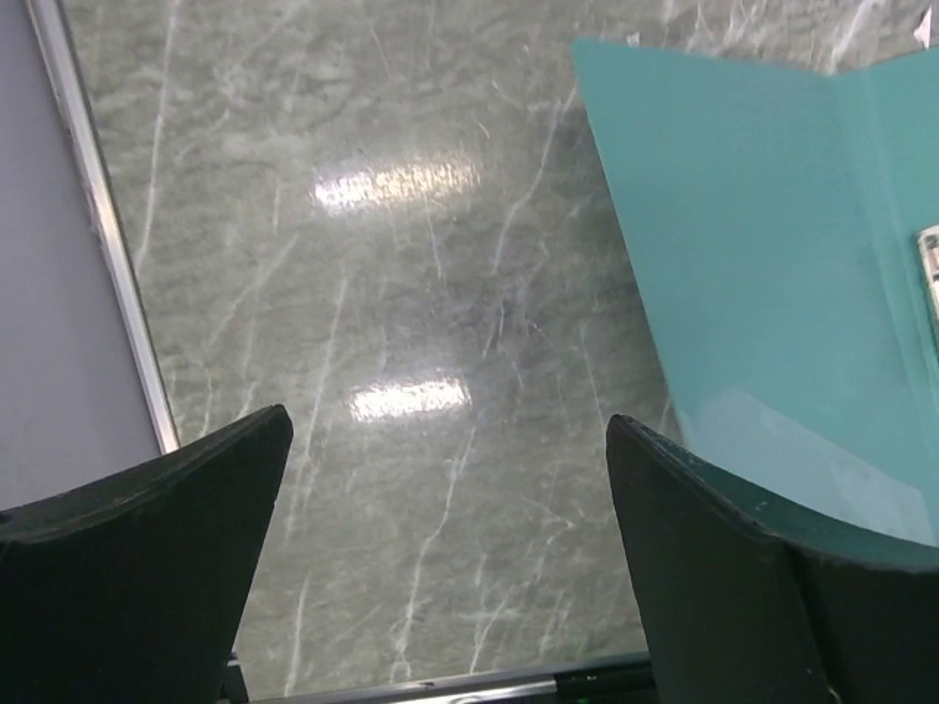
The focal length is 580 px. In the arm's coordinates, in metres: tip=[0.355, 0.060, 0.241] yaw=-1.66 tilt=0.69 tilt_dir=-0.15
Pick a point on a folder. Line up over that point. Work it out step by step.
Folder: pixel (773, 189)
Going straight down, the gripper lands at: (445, 314)
Error right in the image ≈ 0.200 m
Error up in the image ≈ 0.079 m
Image right, in the arm's axes = (cos(yaw), sin(yaw)) = (cos(-1.66), sin(-1.66)) = (-0.089, -0.996)
Image up, in the arm's axes = (-sin(yaw), cos(yaw)) = (0.996, -0.089)
Move = error right × image right + error up × image up = 0.200 × (-0.089, -0.996) + 0.079 × (0.996, -0.089) = (0.061, -0.206) m
New position = tip + move = (0.355, 0.060) + (0.061, -0.206) = (0.416, -0.146) m
Distance to move = √(0.061² + (-0.206)²) = 0.215 m
Lined up to begin with (within 0.02 m)? 0.215 ≥ 0.02, so no
